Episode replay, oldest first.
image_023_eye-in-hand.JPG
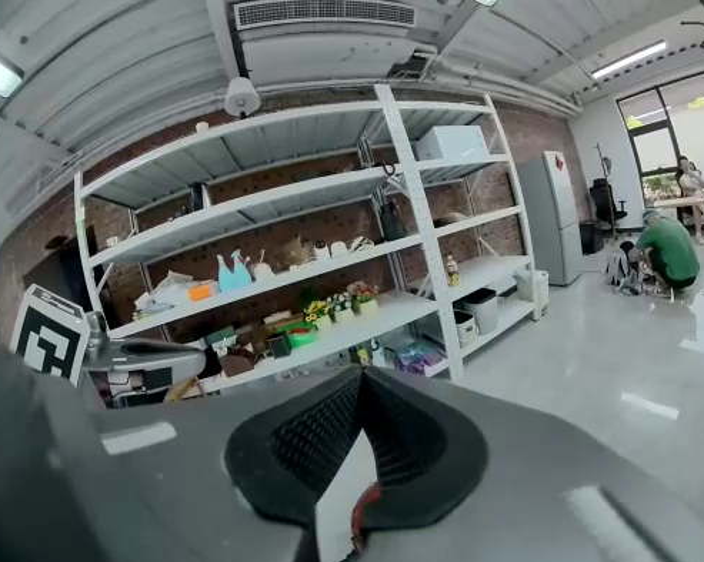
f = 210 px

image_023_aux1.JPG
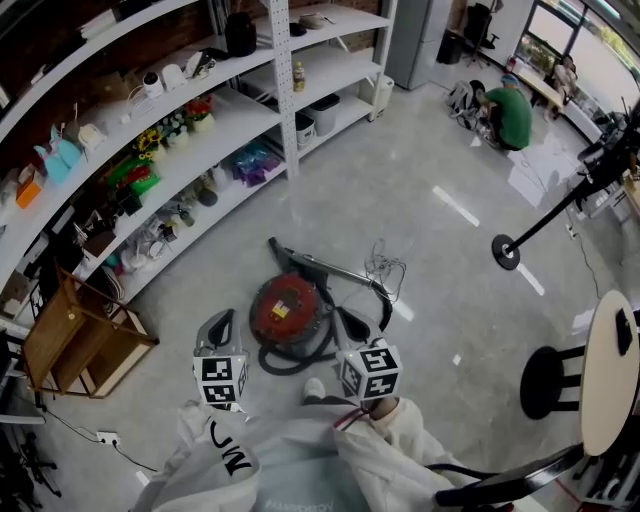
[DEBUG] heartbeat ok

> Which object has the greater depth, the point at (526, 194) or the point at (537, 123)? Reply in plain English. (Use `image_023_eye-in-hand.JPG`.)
It would be the point at (537, 123).
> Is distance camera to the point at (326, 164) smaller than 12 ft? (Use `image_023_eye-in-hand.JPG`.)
Yes.
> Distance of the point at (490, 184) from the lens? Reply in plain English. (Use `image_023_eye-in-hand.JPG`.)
It's roughly 6.7 ft from the lens.
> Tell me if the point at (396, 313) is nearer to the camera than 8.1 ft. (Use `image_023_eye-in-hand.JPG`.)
Yes.
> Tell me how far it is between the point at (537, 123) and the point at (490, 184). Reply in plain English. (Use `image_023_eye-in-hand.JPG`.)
6.8 ft
